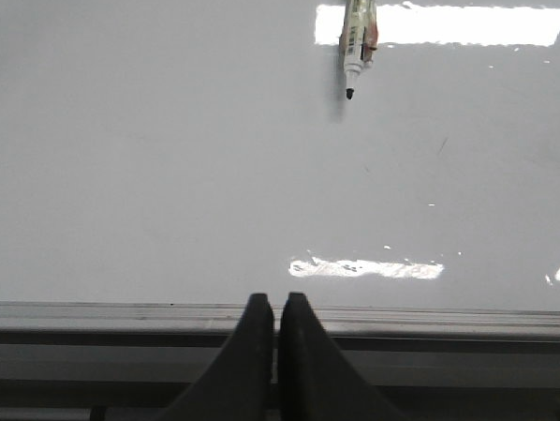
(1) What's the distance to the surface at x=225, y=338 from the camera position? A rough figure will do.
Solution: about 33 cm
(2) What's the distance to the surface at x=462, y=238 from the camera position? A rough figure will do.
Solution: about 35 cm
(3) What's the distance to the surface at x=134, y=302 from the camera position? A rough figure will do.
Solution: about 33 cm
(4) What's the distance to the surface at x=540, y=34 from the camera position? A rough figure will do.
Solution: about 39 cm
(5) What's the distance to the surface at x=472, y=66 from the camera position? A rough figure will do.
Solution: about 38 cm
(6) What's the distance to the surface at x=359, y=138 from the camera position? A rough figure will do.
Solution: about 36 cm
